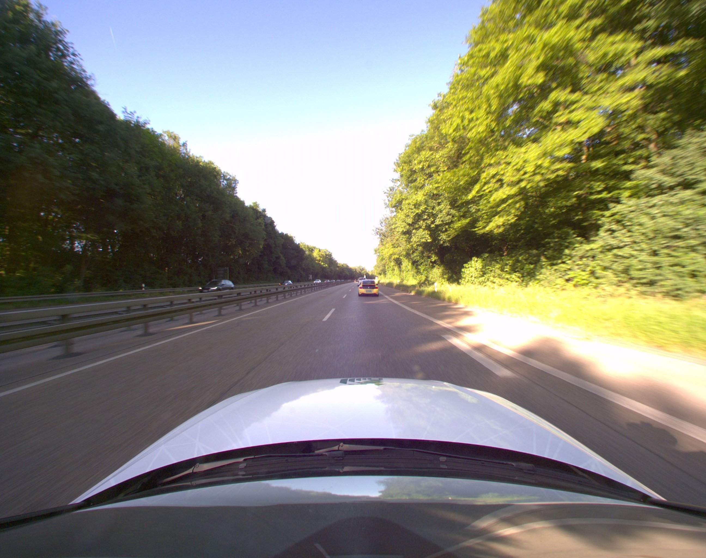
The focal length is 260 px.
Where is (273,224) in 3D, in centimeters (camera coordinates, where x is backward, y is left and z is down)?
(-6471, 2076, -1274)

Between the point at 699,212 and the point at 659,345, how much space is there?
5067 millimetres

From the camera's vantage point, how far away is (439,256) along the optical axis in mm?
32711

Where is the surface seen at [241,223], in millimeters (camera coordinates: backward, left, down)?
(-42962, 18905, -8596)

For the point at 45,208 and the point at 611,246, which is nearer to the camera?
the point at 611,246

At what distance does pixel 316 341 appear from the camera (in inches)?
256

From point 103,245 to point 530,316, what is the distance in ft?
122

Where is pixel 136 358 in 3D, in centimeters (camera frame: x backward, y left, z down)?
(-516, 432, 156)

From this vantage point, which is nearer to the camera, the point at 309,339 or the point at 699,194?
the point at 309,339

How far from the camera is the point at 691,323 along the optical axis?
5.21m

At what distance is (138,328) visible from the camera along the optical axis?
904cm

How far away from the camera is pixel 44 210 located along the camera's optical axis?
66.5 ft

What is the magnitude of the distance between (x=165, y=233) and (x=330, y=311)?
94.7 ft

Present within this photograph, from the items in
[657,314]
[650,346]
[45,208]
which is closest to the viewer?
[650,346]

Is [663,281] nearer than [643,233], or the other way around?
[663,281]

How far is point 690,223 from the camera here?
24.8 feet

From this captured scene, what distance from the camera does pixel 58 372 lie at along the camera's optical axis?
14.5 ft

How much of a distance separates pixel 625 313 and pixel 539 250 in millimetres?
8953

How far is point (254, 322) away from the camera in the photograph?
9.31 m

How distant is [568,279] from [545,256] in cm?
163

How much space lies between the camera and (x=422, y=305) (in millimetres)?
14739

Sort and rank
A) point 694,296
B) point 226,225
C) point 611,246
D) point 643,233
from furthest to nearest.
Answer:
point 226,225
point 611,246
point 643,233
point 694,296

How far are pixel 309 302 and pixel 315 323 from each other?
26.9 ft
